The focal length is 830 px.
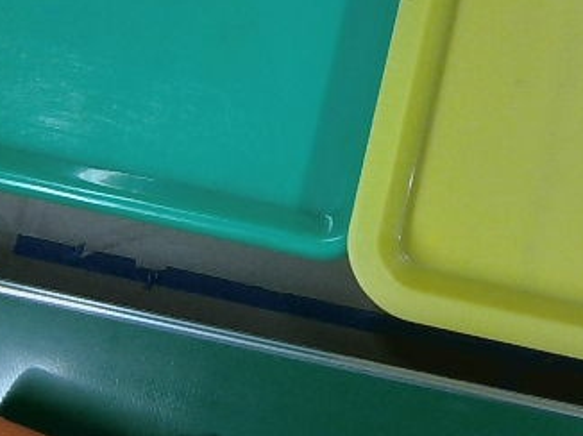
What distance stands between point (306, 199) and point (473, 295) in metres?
0.093

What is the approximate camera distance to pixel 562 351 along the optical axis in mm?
369

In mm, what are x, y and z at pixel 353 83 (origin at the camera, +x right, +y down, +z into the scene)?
(30, -67, 407)

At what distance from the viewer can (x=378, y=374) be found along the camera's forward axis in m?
0.339

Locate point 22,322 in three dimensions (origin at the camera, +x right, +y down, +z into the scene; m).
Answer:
(-0.107, 0.041, 0.358)

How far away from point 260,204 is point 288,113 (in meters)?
0.047

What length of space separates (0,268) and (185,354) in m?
0.131

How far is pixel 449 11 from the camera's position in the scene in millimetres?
398

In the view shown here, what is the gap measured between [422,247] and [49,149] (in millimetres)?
189

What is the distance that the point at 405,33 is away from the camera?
377 millimetres

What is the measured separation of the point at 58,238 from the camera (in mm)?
428

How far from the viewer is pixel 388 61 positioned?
37.8 centimetres

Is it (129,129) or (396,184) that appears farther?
(129,129)

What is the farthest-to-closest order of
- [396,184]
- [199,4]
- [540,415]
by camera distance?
[199,4]
[396,184]
[540,415]

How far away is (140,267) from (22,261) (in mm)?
58

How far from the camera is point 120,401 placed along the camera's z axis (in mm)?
354

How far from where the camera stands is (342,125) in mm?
408

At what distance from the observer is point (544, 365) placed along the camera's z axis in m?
0.395

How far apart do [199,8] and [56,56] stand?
0.244 ft

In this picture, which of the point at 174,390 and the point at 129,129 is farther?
the point at 129,129

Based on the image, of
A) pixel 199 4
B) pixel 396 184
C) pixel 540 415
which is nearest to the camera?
pixel 540 415

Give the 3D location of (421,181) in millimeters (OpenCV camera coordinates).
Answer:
(63, -18, 402)
